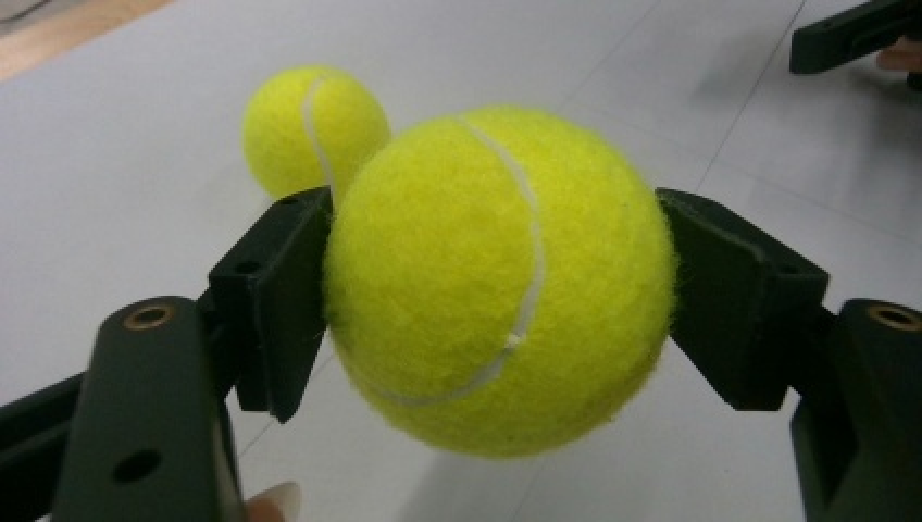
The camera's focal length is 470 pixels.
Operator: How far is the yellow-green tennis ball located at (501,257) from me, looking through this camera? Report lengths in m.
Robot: The yellow-green tennis ball located at (501,257) sits about 0.078 m away.
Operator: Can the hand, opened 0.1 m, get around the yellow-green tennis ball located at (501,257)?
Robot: yep
